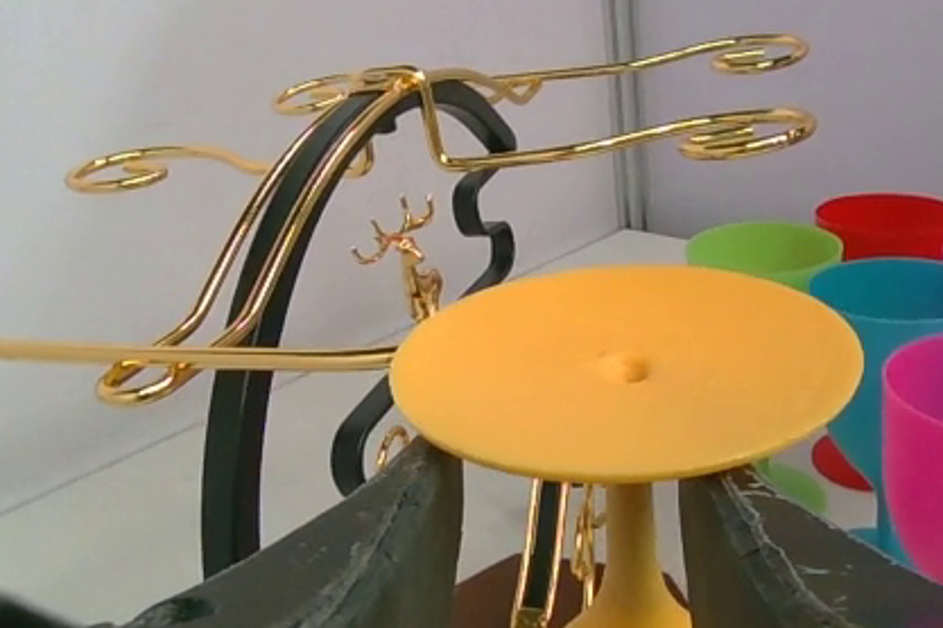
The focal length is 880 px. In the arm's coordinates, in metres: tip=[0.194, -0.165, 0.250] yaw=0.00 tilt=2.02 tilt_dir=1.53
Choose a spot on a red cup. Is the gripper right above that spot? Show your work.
Red cup: pixel (887, 213)
Spot straight below the gripper: (568, 443)
Error right in the image ~ 0.184 m
Error up in the image ~ 0.390 m
Image right, in the arm's axes = (cos(yaw), sin(yaw)) = (cos(0.00), sin(0.00)) = (1.000, 0.000)
Image up, in the arm's axes = (-sin(yaw), cos(yaw)) = (0.000, 1.000)
Move = error right * image right + error up * image up = 0.184 * (1.000, 0.000) + 0.390 * (0.000, 1.000) = (0.184, 0.390) m
Target = tip + move = (0.194, -0.165) + (0.184, 0.390) = (0.378, 0.225) m
Distance to move = sqrt(0.184**2 + 0.390**2) = 0.431 m
Lined up (within 0.02 m)? 0.431 >= 0.02, so no
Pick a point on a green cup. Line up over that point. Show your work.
Green cup: pixel (788, 254)
Spot straight below the gripper: (568, 443)
Error right in the image ~ 0.114 m
Error up in the image ~ 0.347 m
Image right, in the arm's axes = (cos(yaw), sin(yaw)) = (cos(0.00), sin(0.00)) = (1.000, 0.000)
Image up, in the arm's axes = (-sin(yaw), cos(yaw)) = (0.000, 1.000)
Move = error right * image right + error up * image up = 0.114 * (1.000, 0.000) + 0.347 * (0.000, 1.000) = (0.114, 0.347) m
Target = tip + move = (0.194, -0.165) + (0.114, 0.347) = (0.308, 0.182) m
Distance to move = sqrt(0.114**2 + 0.347**2) = 0.365 m
Lined up before moving (within 0.02 m)? 0.365 >= 0.02, so no
